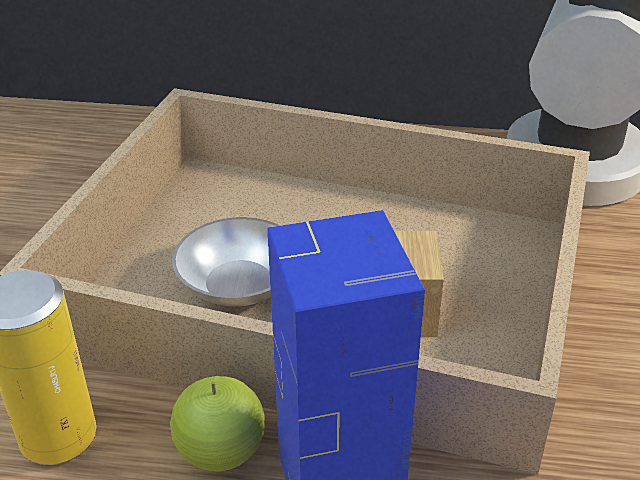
Along the camera's viewing axis, the bowl at 226,261 is 0.749 meters out.
The distance from the camera to the box at 344,347 is 0.443 meters.
The distance from the camera to the can at 42,370 comes out to 0.533 meters.
The estimated distance from the can at 42,370 to the surface at 415,241 is 0.297 meters.
The depth of the surface at 221,308 is 0.708 meters.
The range from the camera to the surface at 415,241 is 0.680 meters.
The distance from the camera to the surface at 511,363 is 0.657 meters.
